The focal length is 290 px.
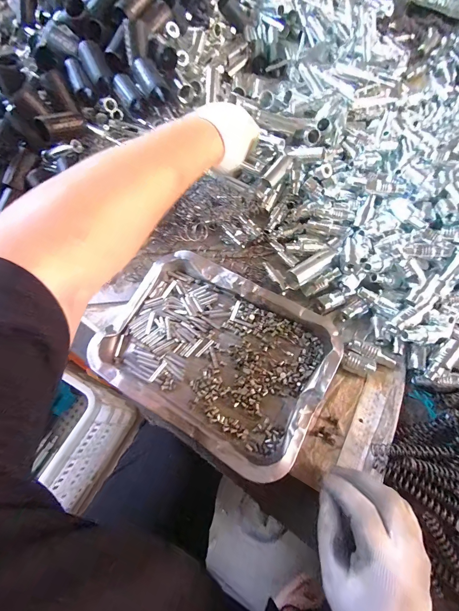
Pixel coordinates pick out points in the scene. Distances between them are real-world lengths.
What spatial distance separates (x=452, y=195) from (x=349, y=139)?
0.574ft

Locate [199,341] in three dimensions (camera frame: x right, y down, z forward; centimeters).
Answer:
(-3.7, 4.4, 35.2)

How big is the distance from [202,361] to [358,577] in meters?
0.23

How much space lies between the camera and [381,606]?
20.0 cm

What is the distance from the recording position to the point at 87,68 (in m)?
0.44

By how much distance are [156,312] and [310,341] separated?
0.19 m

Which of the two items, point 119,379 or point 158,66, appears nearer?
point 119,379

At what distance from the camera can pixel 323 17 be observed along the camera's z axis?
61.4 centimetres

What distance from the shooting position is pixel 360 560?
0.699 ft

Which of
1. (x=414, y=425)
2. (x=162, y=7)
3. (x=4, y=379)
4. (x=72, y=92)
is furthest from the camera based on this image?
(x=162, y=7)

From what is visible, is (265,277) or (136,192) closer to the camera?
(136,192)

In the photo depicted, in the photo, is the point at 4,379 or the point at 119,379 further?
the point at 119,379

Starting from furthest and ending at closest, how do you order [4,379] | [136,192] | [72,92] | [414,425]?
[72,92] → [414,425] → [136,192] → [4,379]

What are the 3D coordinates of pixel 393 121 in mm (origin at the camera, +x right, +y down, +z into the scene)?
(275, -310, 479)

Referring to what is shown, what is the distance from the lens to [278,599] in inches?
27.40

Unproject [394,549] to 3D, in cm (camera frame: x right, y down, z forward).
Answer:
(12.0, 17.8, 20.9)

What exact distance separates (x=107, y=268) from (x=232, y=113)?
9.50 inches

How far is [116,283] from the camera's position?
1.316ft

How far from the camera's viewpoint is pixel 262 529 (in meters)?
0.77

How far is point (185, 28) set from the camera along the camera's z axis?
51.7 centimetres

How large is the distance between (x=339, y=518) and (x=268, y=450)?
3.10 inches

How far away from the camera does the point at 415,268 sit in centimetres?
33.5

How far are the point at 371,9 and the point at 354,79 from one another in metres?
0.20
